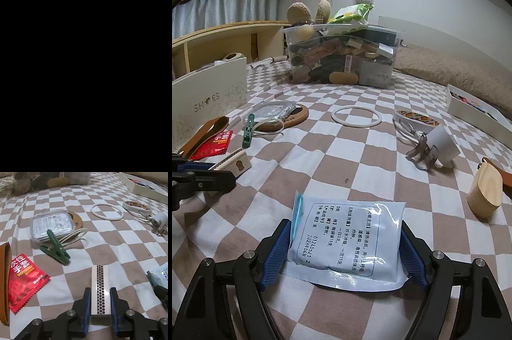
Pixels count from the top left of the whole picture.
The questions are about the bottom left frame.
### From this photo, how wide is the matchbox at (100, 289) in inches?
0.7 inches

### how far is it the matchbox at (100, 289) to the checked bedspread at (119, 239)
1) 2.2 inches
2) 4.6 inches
2)

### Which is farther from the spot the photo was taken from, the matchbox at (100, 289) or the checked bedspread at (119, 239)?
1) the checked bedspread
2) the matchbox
1)

